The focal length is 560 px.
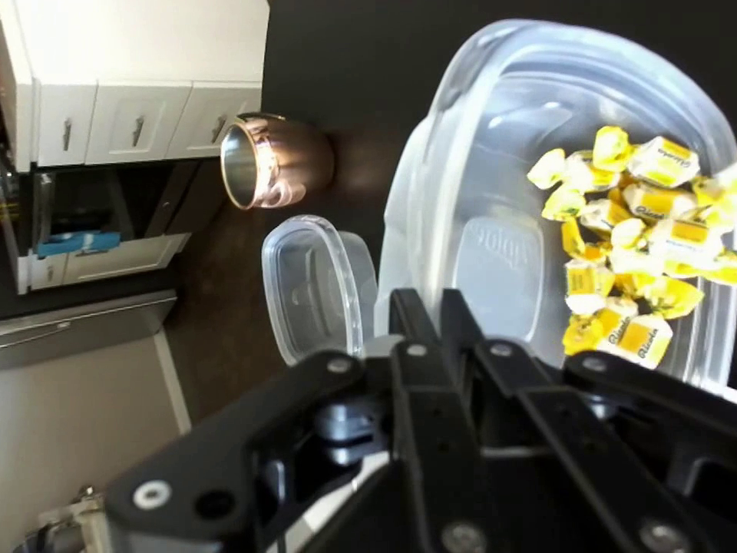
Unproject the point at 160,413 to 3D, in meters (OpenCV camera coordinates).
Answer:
(-1.591, 1.051, 4.208)

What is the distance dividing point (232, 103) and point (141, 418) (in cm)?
299.4

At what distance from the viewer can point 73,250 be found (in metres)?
2.779

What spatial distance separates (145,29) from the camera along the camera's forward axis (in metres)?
1.720

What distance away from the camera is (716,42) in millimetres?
302

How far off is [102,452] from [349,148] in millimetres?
4109

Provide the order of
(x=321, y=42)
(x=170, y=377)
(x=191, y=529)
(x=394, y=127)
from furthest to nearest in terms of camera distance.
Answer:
1. (x=170, y=377)
2. (x=321, y=42)
3. (x=394, y=127)
4. (x=191, y=529)

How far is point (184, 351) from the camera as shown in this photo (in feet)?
13.400

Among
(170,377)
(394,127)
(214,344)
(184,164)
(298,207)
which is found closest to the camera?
(394,127)

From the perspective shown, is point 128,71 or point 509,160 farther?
point 128,71

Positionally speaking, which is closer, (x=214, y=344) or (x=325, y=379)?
(x=325, y=379)

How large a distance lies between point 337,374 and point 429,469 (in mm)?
38

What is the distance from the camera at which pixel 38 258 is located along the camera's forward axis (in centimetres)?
271.6

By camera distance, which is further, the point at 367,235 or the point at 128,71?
the point at 128,71

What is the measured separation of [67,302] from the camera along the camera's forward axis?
3.352m

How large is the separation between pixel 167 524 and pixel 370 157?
19.70 inches

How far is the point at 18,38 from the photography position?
1.513 metres

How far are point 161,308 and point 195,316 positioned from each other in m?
0.305

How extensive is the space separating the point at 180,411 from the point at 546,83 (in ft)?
14.714

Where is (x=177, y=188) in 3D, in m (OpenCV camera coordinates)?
(-0.892, -0.411, 2.576)

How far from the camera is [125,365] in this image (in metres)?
4.123

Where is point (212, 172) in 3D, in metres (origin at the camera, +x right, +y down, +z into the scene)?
(-0.721, -0.479, 2.550)

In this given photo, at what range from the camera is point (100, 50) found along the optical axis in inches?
64.32
